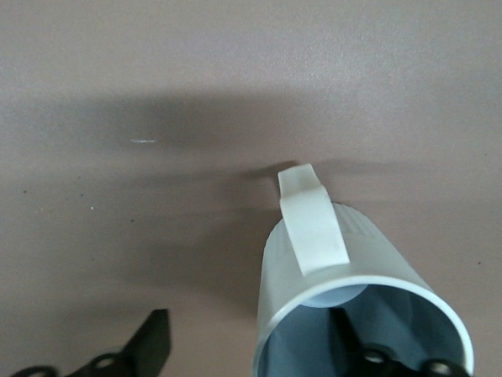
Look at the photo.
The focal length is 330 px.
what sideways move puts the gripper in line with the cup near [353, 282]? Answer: right: 4.1 cm
